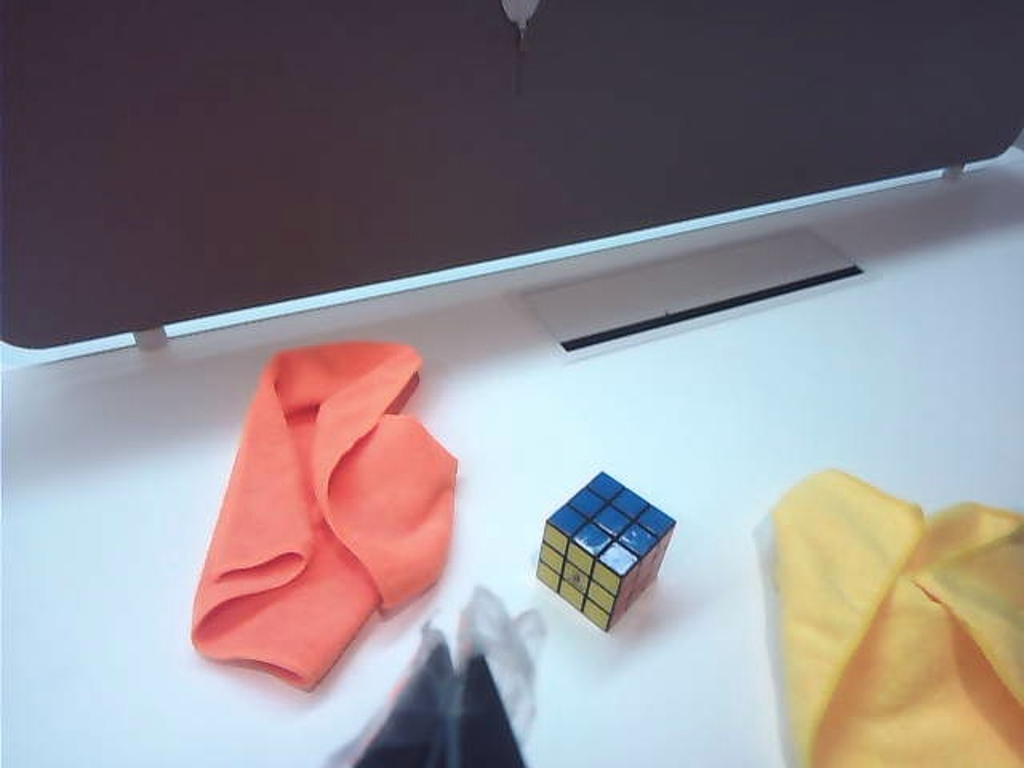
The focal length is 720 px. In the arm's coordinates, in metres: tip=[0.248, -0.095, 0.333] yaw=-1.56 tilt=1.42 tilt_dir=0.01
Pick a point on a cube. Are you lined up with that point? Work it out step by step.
Cube: at (608, 546)
Spot straight below the gripper: below the picture
Offset right in the picture ≈ 0.063 m
Offset up in the picture ≈ 0.224 m
Picture right, in the arm's axes = (cos(yaw), sin(yaw)) = (cos(-1.56), sin(-1.56)) = (0.011, -1.000)
Picture up, in the arm's axes = (-sin(yaw), cos(yaw)) = (1.000, 0.011)
Move = offset right * picture right + offset up * picture up = 0.063 * (0.011, -1.000) + 0.224 * (1.000, 0.011) = (0.225, -0.061) m
New position = tip + move = (0.248, -0.095) + (0.225, -0.061) = (0.473, -0.156) m
Distance to move = sqrt(0.225^2 + (-0.061)^2) = 0.233 m
Lined up (within 0.02 m)? 0.233 >= 0.02, so no
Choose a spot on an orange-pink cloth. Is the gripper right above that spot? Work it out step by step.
Orange-pink cloth: at (327, 498)
Spot straight below the gripper: below the picture
Offset right in the picture ≈ -0.106 m
Offset up in the picture ≈ 0.257 m
Picture right, in the arm's axes = (cos(yaw), sin(yaw)) = (cos(-1.56), sin(-1.56)) = (0.011, -1.000)
Picture up, in the arm's axes = (-sin(yaw), cos(yaw)) = (1.000, 0.011)
Move = offset right * picture right + offset up * picture up = -0.106 * (0.011, -1.000) + 0.257 * (1.000, 0.011) = (0.256, 0.109) m
New position = tip + move = (0.248, -0.095) + (0.256, 0.109) = (0.504, 0.014) m
Distance to move = sqrt(0.256^2 + 0.109^2) = 0.278 m
Lined up (within 0.02 m)? 0.278 >= 0.02, so no
